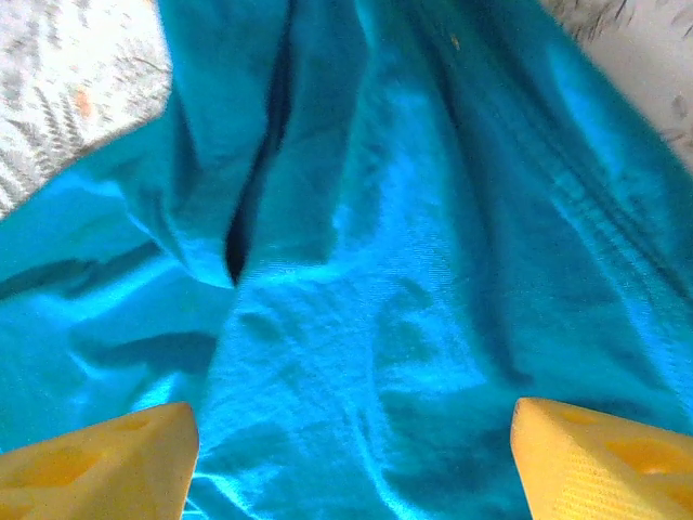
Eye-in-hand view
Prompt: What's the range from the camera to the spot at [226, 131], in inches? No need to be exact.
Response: 6 inches or so.

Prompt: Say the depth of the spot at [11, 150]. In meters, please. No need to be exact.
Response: It's 0.27 meters away.

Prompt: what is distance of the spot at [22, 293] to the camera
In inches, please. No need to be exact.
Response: Approximately 11 inches.

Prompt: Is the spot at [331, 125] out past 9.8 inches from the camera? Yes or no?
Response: no

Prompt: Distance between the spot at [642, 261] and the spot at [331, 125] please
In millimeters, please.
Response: Straight line: 101 millimeters.

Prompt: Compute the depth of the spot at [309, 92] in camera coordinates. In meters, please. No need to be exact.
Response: It's 0.14 meters away.

